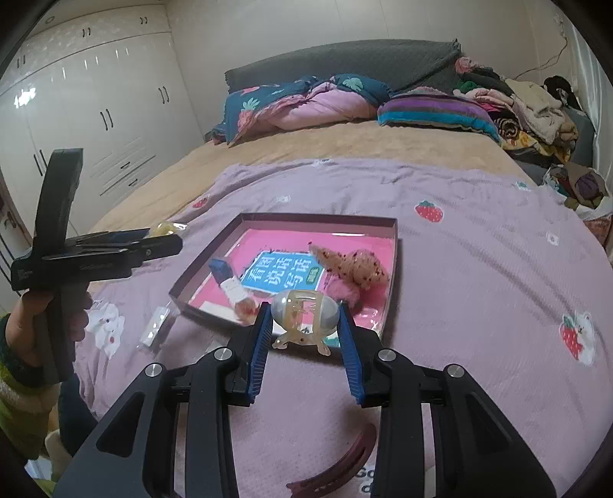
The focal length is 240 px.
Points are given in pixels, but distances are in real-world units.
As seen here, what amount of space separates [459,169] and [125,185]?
101.25 inches

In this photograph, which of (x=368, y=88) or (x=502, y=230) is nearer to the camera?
(x=502, y=230)

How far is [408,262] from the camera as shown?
0.317 metres

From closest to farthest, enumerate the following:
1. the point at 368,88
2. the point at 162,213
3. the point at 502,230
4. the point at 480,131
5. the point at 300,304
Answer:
1. the point at 300,304
2. the point at 502,230
3. the point at 162,213
4. the point at 480,131
5. the point at 368,88

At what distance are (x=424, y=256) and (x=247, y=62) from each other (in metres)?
2.546

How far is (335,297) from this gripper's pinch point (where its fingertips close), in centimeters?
14.5

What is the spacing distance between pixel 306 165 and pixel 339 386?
23.24 inches

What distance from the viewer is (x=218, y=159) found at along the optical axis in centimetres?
110.5

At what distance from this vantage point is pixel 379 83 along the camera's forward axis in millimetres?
1017

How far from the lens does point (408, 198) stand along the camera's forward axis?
0.444m

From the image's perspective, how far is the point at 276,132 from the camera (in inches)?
50.33

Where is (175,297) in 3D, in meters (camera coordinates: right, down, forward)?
(-0.202, 0.071, 0.325)

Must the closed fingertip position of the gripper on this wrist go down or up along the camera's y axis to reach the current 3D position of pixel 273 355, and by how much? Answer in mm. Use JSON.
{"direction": "down", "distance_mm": 84}

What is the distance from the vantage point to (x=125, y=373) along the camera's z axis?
0.252m

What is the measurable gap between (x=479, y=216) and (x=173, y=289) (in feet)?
1.809

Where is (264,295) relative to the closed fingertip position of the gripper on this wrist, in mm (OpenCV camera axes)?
(-58, 26, 201)

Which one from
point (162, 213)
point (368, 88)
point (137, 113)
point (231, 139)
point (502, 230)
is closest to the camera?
point (502, 230)

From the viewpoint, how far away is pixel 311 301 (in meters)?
0.129

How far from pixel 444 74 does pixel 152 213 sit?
84.06 inches

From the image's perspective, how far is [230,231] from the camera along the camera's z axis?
44.5 cm

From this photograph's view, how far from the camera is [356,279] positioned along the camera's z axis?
26.7 cm

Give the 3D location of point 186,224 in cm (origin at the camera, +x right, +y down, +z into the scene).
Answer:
(-29.9, -6.9, 54.3)

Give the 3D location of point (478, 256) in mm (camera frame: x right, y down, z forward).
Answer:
(265, 7, 286)

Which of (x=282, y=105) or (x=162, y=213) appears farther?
(x=282, y=105)

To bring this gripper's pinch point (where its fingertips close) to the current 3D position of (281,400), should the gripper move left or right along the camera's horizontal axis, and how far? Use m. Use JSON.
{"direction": "left", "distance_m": 0.025}

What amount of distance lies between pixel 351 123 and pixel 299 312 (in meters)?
1.242

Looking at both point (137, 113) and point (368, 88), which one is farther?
point (137, 113)
